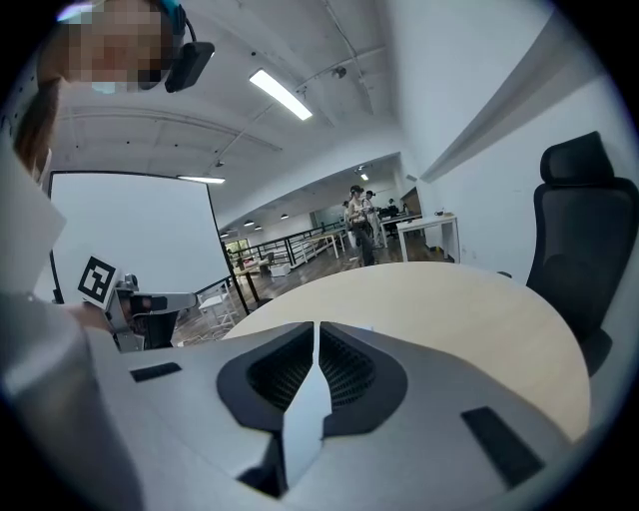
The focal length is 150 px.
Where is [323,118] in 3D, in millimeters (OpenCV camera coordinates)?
(140, -2947, 2722)

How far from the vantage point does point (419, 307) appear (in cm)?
37.0

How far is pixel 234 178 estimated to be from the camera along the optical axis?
4.59m

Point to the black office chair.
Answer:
(579, 230)

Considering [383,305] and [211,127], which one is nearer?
[383,305]

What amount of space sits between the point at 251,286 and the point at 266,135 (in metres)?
3.29

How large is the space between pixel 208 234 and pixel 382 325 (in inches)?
53.56

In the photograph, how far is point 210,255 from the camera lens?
1091 millimetres

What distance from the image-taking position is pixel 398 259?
9.067 ft

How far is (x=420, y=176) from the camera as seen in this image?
2.23m

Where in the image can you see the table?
(469, 309)

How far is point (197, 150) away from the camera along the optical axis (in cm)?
260.5

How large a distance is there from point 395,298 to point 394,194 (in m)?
5.42

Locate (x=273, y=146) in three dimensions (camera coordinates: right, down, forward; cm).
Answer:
(-112.9, -267.0, 332.1)

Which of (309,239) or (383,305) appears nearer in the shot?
(383,305)

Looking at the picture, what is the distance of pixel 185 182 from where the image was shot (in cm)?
94.6

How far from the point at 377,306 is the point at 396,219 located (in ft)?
12.27

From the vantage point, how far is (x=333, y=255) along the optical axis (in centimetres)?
485.5

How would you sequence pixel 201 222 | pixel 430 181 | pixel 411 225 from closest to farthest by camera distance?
pixel 201 222 < pixel 411 225 < pixel 430 181
